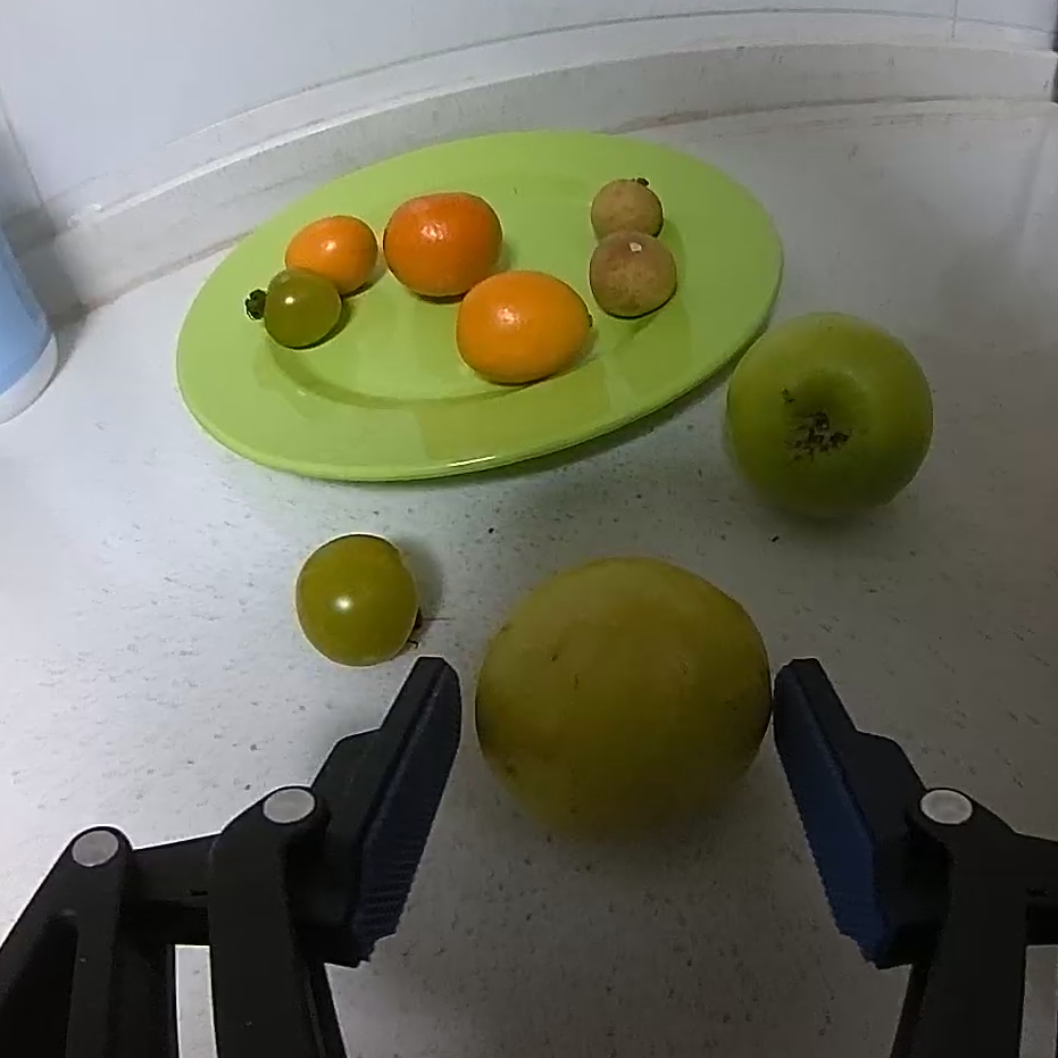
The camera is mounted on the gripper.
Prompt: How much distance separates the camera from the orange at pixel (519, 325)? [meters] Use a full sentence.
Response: The orange at pixel (519, 325) sits 0.185 meters from the camera.

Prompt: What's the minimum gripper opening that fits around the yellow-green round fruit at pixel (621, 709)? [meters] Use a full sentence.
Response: A grasp on the yellow-green round fruit at pixel (621, 709) requires a jaw opening of about 0.048 meters.

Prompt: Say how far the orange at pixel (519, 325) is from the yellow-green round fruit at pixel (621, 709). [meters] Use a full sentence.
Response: A straight line from the orange at pixel (519, 325) to the yellow-green round fruit at pixel (621, 709) would be 0.121 meters long.

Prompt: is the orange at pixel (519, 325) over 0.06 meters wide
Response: no

